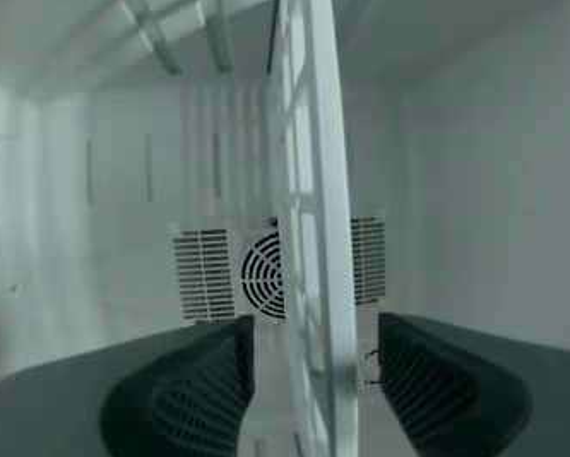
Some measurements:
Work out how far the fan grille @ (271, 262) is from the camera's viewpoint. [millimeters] 236
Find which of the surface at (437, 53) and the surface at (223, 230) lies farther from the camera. surface at (223, 230)
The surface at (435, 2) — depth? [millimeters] 92
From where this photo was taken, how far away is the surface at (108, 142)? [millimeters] 207
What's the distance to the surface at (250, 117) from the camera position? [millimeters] 213
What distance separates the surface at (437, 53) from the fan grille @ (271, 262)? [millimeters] 219
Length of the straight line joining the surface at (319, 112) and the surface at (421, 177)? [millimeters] 197
